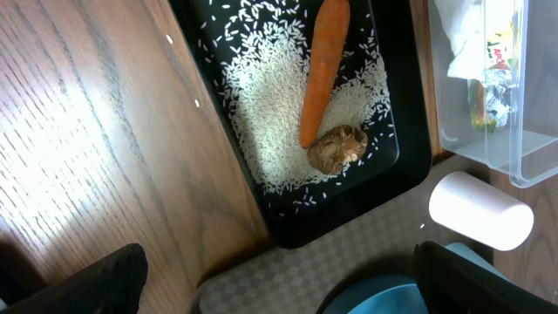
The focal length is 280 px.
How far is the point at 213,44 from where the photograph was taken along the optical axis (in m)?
0.235

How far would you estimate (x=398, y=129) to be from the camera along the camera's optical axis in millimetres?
315

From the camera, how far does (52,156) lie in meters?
0.226

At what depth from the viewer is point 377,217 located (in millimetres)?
347

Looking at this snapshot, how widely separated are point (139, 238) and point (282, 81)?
0.658 feet

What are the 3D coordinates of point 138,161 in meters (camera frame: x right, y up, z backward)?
(-0.126, -0.003, -0.247)

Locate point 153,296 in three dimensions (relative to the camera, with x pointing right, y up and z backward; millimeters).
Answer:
(-132, -143, -290)

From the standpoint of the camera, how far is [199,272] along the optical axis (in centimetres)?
29.9

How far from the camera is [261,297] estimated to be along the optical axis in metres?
0.329

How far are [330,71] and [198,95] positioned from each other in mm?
118

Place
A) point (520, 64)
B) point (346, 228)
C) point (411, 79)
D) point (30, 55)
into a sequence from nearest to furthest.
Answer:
point (30, 55) < point (520, 64) < point (411, 79) < point (346, 228)

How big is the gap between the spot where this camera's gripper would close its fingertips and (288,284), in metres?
0.267

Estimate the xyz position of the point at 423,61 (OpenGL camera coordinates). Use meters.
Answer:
(0.154, 0.105, -0.305)

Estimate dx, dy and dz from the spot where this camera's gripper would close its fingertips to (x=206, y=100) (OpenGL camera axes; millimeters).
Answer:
(-65, 84, -155)

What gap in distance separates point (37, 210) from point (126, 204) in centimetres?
6.7

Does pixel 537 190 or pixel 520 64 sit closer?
pixel 520 64

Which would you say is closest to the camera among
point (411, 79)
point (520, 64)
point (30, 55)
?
point (30, 55)

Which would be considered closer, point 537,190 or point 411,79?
point 411,79

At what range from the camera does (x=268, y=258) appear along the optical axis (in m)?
0.316

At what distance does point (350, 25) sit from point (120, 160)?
241 mm

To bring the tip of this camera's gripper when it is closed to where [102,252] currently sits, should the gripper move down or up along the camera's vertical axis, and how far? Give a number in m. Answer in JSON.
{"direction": "down", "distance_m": 0.054}

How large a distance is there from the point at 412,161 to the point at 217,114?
0.717ft

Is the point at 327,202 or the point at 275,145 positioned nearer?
the point at 275,145

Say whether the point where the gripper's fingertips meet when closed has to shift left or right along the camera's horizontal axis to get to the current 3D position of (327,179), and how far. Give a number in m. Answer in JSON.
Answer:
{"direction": "right", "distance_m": 0.051}

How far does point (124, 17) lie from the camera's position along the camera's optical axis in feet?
0.699

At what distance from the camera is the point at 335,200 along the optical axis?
319 millimetres

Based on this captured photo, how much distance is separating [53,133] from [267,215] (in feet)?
0.651
